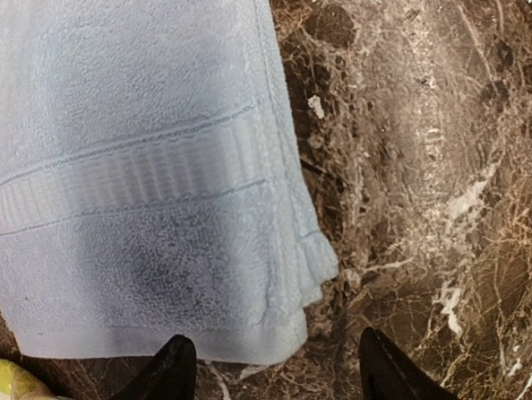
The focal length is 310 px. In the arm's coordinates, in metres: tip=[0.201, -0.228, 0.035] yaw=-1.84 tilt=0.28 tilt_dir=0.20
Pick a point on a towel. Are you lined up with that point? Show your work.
Towel: at (154, 216)
Going straight down, the gripper lands at: (279, 342)
Gap right in the picture ≈ -0.041 m
Gap up in the picture ≈ 0.044 m
Picture right, in the arm's axes = (cos(yaw), sin(yaw)) = (cos(-1.84), sin(-1.84)) = (-0.266, -0.964)
Picture up, in the arm's axes = (-sin(yaw), cos(yaw)) = (0.964, -0.266)
Move = gap right × picture right + gap up × picture up = -0.041 × (-0.266, -0.964) + 0.044 × (0.964, -0.266) = (0.053, 0.028) m
Target = tip + move = (0.201, -0.228) + (0.053, 0.028) = (0.254, -0.200) m
Distance to move = √(0.053² + 0.028²) = 0.060 m
Lined up (within 0.02 m)? 0.060 ≥ 0.02, so no
